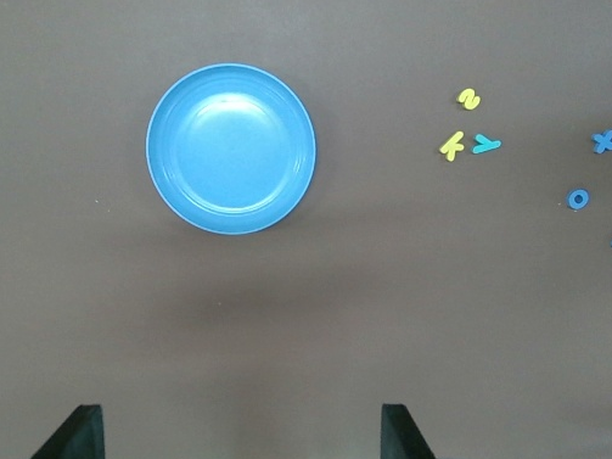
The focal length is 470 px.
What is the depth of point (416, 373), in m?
0.660
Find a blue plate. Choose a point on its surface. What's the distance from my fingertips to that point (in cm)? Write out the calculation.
Where the fingertips would meet: at (244, 415), depth ≈ 16.4 cm
Blue plate: at (232, 150), depth ≈ 56.9 cm
Forward = object depth - fingertip depth = 56.9 - 16.4 = 40.5 cm
Right of the fingertips ≈ -3.9 cm
Down from the fingertips ≈ -16.6 cm
Distance = sqrt(forward^2 + right^2 + down^2) = sqrt(40.5^2 + (-3.9)^2 + (-16.6)^2) = 43.9 cm
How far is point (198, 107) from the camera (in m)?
0.555
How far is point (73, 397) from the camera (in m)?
0.659
